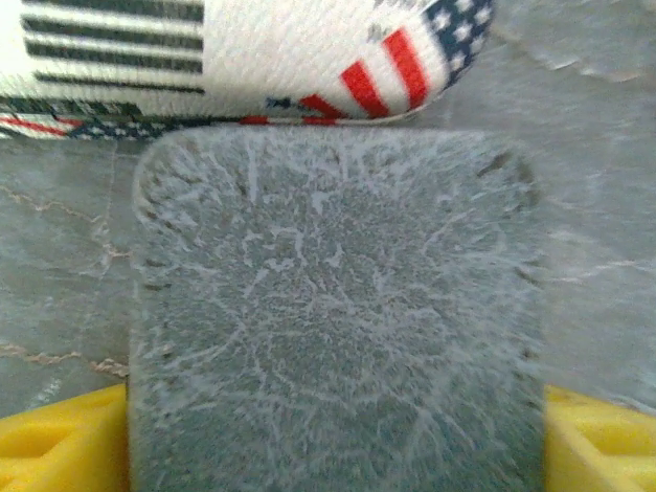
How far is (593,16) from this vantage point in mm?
98

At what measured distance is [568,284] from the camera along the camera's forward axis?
0.100 m

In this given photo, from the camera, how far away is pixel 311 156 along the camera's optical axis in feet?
0.196

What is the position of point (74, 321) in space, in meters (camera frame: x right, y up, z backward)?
(-0.058, -0.017, -0.092)

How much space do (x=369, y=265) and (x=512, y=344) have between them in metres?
0.025

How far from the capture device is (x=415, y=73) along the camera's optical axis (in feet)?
0.209

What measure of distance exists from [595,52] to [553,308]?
6.2 cm

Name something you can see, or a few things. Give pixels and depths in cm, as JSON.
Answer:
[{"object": "grey block", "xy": [338, 308], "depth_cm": 6.0}, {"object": "flag-printed case", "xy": [252, 57], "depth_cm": 5.8}]

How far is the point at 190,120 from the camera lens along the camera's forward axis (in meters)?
0.068

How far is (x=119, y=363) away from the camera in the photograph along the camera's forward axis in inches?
3.68

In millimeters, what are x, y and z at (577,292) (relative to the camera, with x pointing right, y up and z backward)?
(61, -11, -100)

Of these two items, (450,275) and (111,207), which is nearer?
(450,275)

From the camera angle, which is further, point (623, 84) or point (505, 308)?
point (623, 84)

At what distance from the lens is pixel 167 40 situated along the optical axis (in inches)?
2.20

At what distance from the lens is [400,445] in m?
0.061
